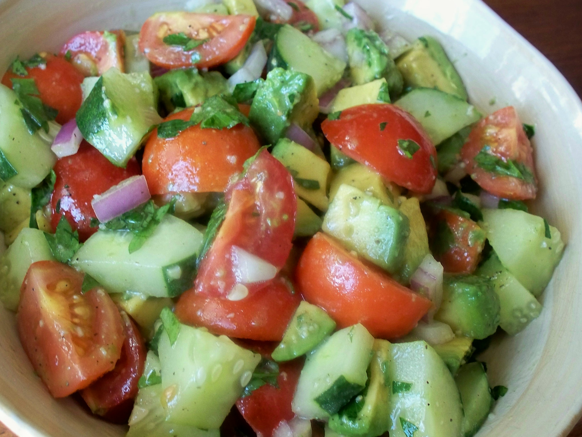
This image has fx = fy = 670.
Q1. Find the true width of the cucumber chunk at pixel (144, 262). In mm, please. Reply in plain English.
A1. 19 millimetres, roughly.

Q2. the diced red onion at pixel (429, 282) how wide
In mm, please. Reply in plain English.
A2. Around 8 millimetres across.

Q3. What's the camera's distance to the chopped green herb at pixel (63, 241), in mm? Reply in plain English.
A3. 169 millimetres.

